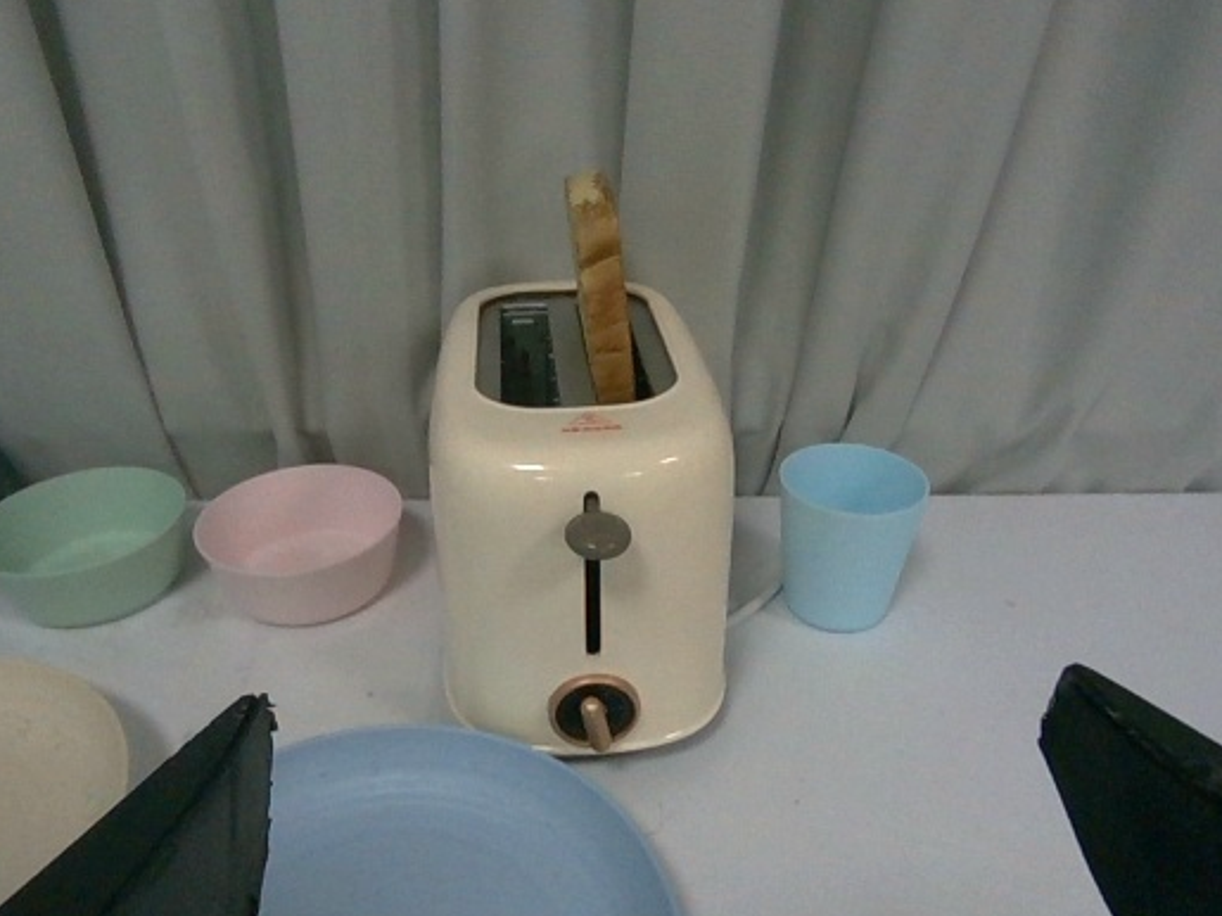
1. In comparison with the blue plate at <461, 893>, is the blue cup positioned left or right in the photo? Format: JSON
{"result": "right"}
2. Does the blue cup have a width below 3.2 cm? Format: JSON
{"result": false}
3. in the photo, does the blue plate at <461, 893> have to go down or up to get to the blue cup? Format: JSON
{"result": "up"}
